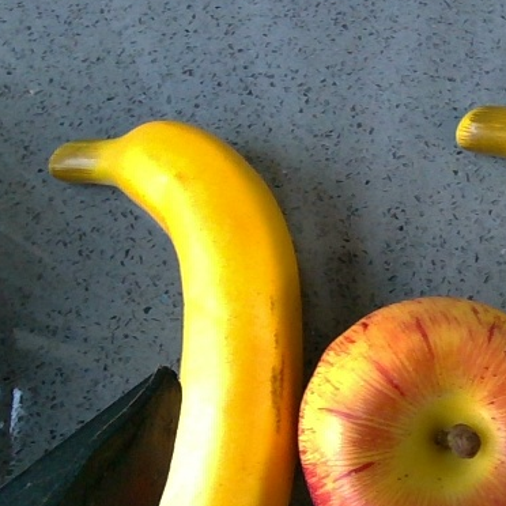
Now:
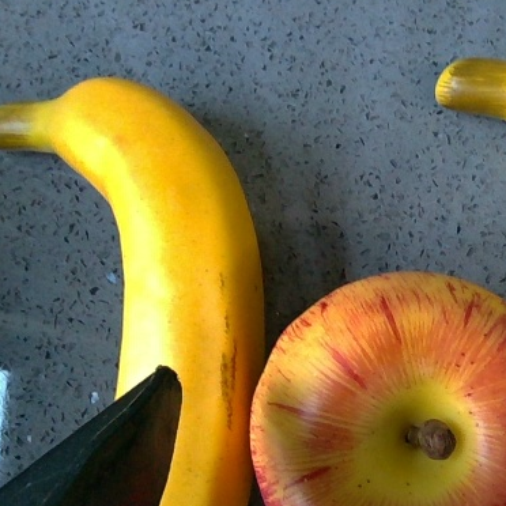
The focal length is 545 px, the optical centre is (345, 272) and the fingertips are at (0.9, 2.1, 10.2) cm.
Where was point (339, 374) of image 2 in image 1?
[381, 384]
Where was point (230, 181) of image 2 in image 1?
[276, 214]
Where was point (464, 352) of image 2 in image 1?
[487, 367]
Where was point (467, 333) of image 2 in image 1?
[490, 350]
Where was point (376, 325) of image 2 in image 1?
[412, 342]
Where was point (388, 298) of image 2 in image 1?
[422, 319]
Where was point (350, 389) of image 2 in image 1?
[391, 396]
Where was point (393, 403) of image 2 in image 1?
[427, 409]
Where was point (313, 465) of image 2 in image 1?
[359, 461]
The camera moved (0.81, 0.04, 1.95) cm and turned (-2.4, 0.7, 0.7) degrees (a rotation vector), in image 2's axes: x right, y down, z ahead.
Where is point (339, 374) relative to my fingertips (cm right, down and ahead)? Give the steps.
In image 1: (381, 384)
Lens distortion: small
Without the rotation = (381, 384) rotated by (2.4, -0.7, -0.7) degrees = (375, 360)
Disparity in x = 375 - 339 = 36 px
Pixels from centre = 375 - 345 = 30 px
Depth = (focal length · move right - pixels from centre · move ahead) / disparity = (545 · 0.81 - 30 · 1.95) / 36 = (441.45 - 58.5) / 36 = 382.95 / 36 = 10.6 cm
Right of the camera = (x - centre x) · depth / focal length = (339 - 345) · 10.6 / 545 = -0.1 cm
Down from the camera = (y - centre y) · depth / focal length = (374 - 272) · 10.6 / 545 = 2.0 cm
From the fingertips = (right, down, depth) - fingertips = (-0.1, 2.0, 10.6) - (0.9, 2.1, 10.2) = (-1.0, -0.1, 0.4) cm
If I closed now, would that point be between the fingertips? yes
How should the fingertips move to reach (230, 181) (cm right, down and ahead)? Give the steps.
In image 1: (276, 214)
Lens distortion: small
Without the rotation = (276, 214) rotated by (2.4, -0.7, -0.7) degrees = (268, 192)
Disparity in x = 268 - 230 = 38 px
Pixels from centre = 268 - 345 = -77 px
Depth = (focal length · move right - pixels from centre · move ahead) / disparity = (545 · 0.81 - (-77) · 1.95) / 38 = (441.45 - (-150.15)) / 38 = 591.6 / 38 = 15.6 cm
Right of the camera = (x - centre x) · depth / focal length = (230 - 345) · 15.6 / 545 = -3.3 cm
Down from the camera = (y - centre y) · depth / focal length = (181 - 272) · 15.6 / 545 = -2.6 cm
From the fingertips = (right, down, depth) - fingertips = (-3.3, -2.6, 15.6) - (0.9, 2.1, 10.2) = (-4.2, -4.7, 5.4) cm
If I closed now, would that point be between the fingertips? no
